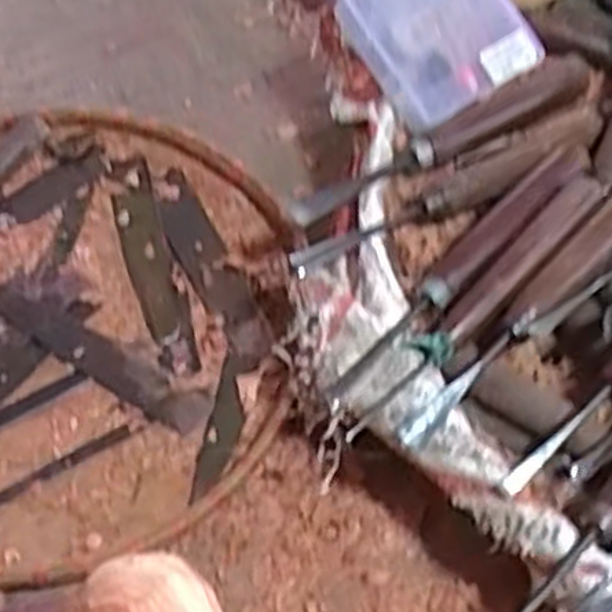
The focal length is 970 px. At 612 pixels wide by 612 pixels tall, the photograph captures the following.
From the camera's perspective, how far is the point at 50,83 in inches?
26.45

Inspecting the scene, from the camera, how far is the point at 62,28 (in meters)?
0.706

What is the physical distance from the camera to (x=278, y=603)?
0.454 metres

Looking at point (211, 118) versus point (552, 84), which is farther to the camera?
point (211, 118)

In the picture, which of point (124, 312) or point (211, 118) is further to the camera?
point (211, 118)

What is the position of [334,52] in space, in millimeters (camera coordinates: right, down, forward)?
(16, -148, 576)

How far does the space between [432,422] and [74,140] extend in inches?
12.81

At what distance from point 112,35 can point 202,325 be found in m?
0.271

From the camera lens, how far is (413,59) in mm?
547

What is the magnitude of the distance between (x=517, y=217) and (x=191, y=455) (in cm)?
20.2

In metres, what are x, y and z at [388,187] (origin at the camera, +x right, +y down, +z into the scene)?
(0.044, -0.064, 0.532)

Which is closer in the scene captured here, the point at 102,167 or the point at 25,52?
the point at 102,167

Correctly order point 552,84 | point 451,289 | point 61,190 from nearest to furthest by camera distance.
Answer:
point 451,289 → point 552,84 → point 61,190

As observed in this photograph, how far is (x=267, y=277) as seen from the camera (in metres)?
0.555

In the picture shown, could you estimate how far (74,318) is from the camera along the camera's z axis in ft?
1.798

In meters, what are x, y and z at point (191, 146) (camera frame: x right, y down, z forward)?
(-0.073, -0.101, 0.614)

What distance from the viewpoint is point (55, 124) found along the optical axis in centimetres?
62.6

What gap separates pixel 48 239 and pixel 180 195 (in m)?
0.086

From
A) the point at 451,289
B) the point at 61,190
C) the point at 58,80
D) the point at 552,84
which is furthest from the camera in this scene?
the point at 58,80

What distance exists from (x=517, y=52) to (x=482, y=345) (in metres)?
0.188

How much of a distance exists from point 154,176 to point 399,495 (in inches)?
10.12

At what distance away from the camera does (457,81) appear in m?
0.543

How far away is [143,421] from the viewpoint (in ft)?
1.675
